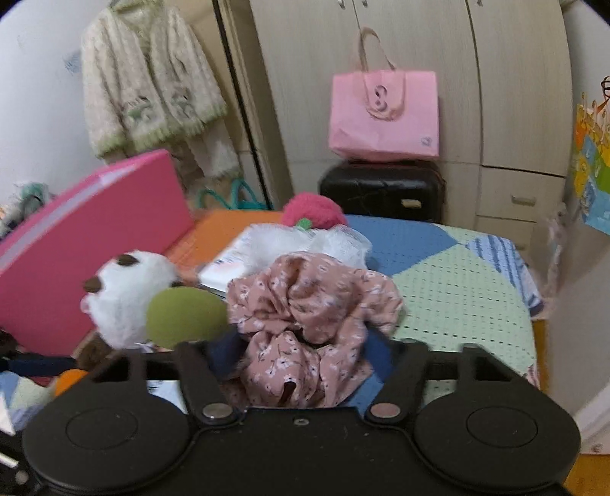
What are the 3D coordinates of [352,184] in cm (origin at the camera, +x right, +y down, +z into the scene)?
(14.3, -22.0, 75.2)

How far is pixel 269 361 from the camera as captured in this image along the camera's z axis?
4.52 inches

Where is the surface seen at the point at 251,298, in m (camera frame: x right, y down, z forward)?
(-0.024, 0.016, 0.133)

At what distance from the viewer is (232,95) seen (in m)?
1.03

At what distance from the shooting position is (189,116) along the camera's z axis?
94.0cm

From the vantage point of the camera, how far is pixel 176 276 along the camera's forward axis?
20.4 centimetres

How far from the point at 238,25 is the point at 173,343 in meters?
1.26

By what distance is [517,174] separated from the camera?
2.288 feet

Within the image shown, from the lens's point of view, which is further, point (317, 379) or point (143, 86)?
point (143, 86)

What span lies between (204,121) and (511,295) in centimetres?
114.1

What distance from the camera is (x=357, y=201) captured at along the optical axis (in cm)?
77.0

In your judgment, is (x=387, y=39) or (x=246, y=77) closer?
(x=387, y=39)

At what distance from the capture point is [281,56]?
771 millimetres

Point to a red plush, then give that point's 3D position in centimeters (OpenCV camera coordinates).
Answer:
[313, 212], at (1.0, -4.0, 21.8)

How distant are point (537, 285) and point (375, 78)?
2.912ft

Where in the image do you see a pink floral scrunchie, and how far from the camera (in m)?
[313, 298], 0.130 m

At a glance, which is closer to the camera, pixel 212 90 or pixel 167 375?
pixel 167 375

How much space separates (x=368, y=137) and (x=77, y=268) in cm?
73.8

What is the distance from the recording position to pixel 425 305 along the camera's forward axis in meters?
0.18
